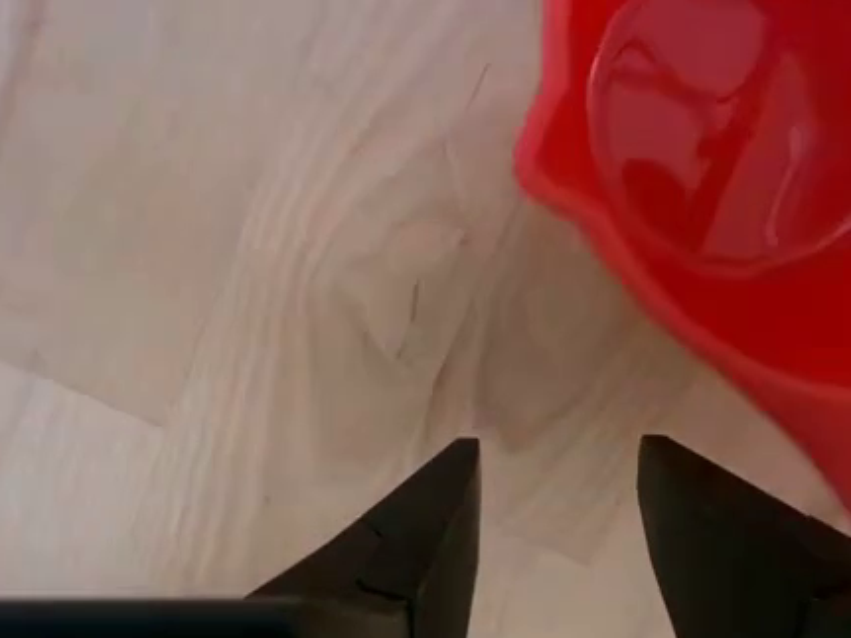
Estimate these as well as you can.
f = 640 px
| the red cup located at (832, 166) L/R of the gripper | right |
| fingertip approach distance the red cup located at (832, 166) | 3.2 centimeters |
| Wrist camera up/down from the gripper axis toward the red cup located at (832, 166) | up |
